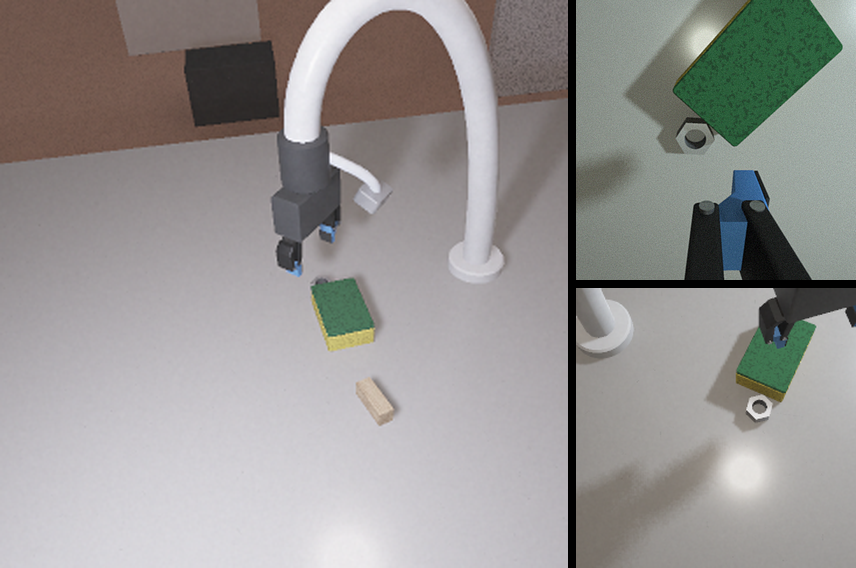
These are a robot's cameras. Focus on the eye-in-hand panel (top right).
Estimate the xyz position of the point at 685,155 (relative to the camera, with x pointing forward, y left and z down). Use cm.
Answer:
(24.0, 3.2, 1.7)

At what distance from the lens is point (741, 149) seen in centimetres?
24.3

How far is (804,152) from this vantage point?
0.821 feet

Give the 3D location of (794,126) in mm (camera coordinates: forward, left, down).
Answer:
(237, -80, -14)

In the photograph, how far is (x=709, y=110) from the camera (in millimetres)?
182

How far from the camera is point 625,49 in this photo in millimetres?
194

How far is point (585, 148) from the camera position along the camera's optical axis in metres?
0.227

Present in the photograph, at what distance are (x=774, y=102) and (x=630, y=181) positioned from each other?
0.172 meters

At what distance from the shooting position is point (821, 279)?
1.114 feet

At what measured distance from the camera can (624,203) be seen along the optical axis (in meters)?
0.259

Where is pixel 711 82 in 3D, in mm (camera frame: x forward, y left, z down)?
(173, 4, -44)

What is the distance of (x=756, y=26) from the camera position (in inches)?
6.31

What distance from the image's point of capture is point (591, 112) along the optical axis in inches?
8.39

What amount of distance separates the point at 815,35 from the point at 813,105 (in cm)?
7.9

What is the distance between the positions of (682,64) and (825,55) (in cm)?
11.4

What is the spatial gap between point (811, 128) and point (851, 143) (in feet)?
0.161
